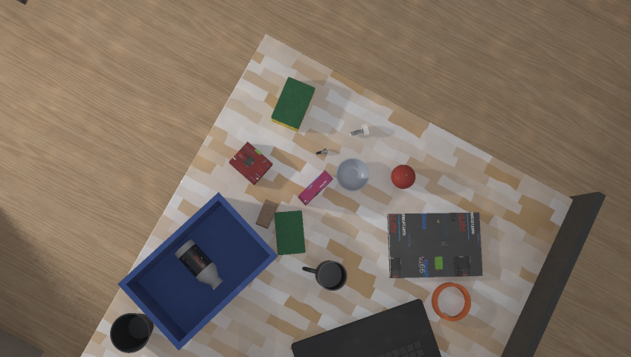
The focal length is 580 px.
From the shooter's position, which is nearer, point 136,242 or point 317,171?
point 317,171

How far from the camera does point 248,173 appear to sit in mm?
1427

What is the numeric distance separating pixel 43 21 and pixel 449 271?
187.7 cm

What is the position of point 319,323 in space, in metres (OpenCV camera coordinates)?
(0.010, 0.356, 1.427)

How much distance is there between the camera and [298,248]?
4.621ft

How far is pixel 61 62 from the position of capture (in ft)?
7.57

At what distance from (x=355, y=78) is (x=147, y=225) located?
3.345 ft

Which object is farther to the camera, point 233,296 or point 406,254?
point 406,254

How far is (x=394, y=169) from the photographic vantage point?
1.45m

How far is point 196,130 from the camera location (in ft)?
7.60

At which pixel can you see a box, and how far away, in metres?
(315, 187), 1.394 metres

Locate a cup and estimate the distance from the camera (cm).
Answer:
[131, 332], 138.7 cm

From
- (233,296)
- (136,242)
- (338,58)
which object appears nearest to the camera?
(233,296)

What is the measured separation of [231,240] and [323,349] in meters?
0.35

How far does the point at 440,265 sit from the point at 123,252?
1.31 meters

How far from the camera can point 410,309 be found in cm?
143.6

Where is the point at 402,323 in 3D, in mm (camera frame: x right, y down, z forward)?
(213, 358, 1430)

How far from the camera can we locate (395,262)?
1.44 m

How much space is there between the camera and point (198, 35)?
236.4 cm

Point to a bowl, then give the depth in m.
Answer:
(352, 174), 1.474 m
